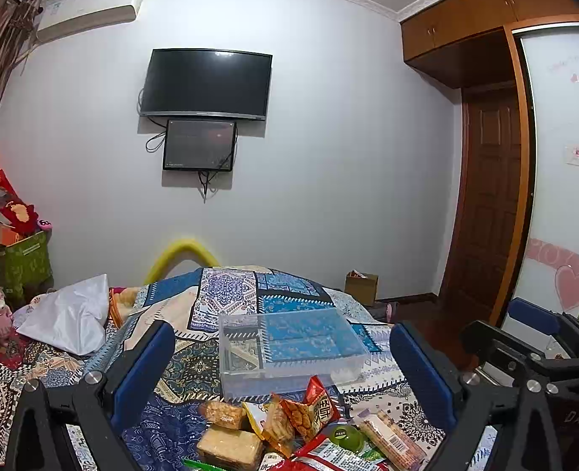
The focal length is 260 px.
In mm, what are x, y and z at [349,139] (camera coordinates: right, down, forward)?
(396, -629, 1598)

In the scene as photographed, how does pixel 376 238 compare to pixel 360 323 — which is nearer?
pixel 360 323

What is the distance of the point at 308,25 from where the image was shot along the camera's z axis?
1335 millimetres

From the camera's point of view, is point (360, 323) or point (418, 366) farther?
point (360, 323)

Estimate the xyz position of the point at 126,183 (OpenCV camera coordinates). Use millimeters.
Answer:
(-927, -310, 1261)

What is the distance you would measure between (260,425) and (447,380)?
0.304 meters

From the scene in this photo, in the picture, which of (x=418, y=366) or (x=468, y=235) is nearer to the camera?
(x=418, y=366)

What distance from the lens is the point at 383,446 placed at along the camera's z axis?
23.1cm

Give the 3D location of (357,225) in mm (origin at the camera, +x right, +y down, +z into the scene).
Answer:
(467, -72, 1751)

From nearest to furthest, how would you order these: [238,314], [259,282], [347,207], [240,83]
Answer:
1. [238,314]
2. [259,282]
3. [240,83]
4. [347,207]

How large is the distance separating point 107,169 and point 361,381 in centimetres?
157.1

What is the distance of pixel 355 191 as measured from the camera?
1.690m

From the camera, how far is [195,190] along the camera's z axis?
4.581 ft

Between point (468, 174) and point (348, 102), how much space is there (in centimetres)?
118.8

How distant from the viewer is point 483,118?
1.529 meters

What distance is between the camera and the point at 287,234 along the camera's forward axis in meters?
1.617

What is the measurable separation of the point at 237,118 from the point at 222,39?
576 mm

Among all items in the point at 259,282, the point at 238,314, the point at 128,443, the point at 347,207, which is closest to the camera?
the point at 128,443

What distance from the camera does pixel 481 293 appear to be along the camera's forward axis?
1.595 metres

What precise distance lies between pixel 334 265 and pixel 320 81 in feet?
4.070

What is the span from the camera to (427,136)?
70.12 inches

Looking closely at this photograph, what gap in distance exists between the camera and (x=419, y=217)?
191.5 centimetres

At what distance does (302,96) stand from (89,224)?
1.524 meters
